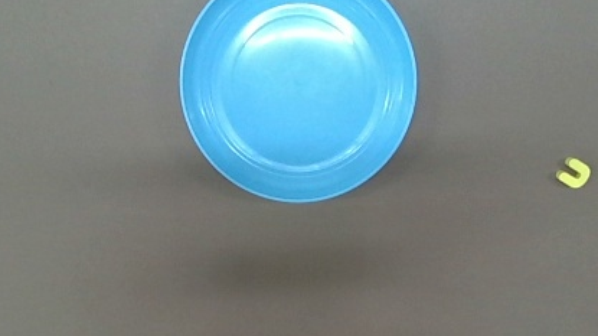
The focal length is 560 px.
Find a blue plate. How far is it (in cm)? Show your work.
Position in the image: (297, 61)
Endpoints: (180, 81), (415, 81)
Span in pixels = 415 - 180 = 235 px
Physical span ≈ 19.7 cm
Distance from the camera = focal length × physical span / span in pixels = 560 × 19.7 / 235 = 46.9 cm
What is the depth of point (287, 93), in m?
0.487
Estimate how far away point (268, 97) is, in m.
0.488
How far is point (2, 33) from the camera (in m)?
0.484
